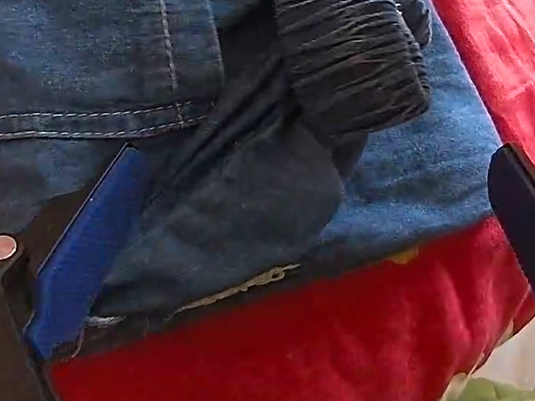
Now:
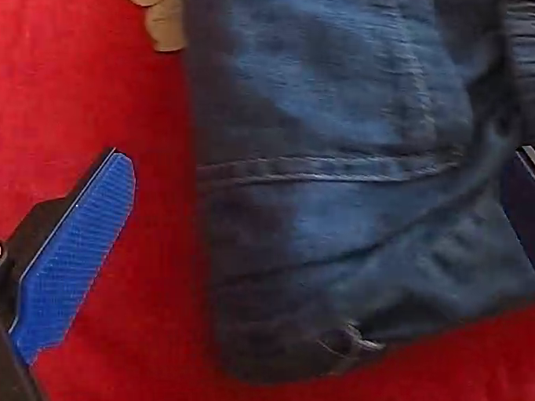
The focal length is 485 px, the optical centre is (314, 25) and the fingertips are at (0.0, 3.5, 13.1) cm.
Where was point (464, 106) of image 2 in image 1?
[216, 47]
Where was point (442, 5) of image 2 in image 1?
out of view
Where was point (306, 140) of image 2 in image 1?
[35, 94]
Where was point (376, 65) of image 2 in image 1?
[117, 6]
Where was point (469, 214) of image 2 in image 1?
[218, 175]
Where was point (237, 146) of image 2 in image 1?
out of view
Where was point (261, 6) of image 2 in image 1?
out of view
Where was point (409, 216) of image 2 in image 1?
[152, 178]
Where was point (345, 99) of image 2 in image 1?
[80, 47]
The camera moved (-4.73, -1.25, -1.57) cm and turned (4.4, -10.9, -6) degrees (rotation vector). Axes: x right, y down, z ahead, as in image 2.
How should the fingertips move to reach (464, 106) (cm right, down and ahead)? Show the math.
Same point in image 1: (216, 47)
Lens distortion: small
Corrected for the turn = (216, 47) rotated by (-4.4, 10.9, 6) degrees = (305, 78)
Parallax in x = 305 − 464 = -159 px
Pixels from centre = 305 − 314 = -9 px
Depth = (focal length × move right − pixels from centre × move ahead) ÷ parallax = (485 × (-4.73) − (-9) × (-1.57)) ÷ (-159) = (-2294.05 − 14.13) ÷ (-159) = -2308.18 ÷ (-159) = 14.5 cm
Right of the camera ≈ 4.7 cm
Down from the camera ≈ 2.5 cm
Offset = (right, down, depth) − fingertips = (4.7, 2.5, 14.5) − (0.0, 3.5, 13.1) = (4.7, -1.0, 1.4) cm
Is that point where the fingertips would close? no
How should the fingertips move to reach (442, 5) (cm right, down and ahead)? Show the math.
Same point in image 1: out of view, so can't triangulate
Estimated depth ≈ 16.6 cm
Right of the camera = (x − centre x) × depth ÷ focal length = (442 − 314) × 16.6 ÷ 485 = 4.4 cm
Down from the camera = (y − centre y) × depth ÷ focal length = (5 − 25) × 16.6 ÷ 485 = -0.7 cm
Offset = (right, down, depth) − fingertips = (4.4, -0.7, 16.6) − (0.0, 3.5, 13.1) = (4.4, -4.2, 3.5) cm
Is that point where the fingertips would close? no
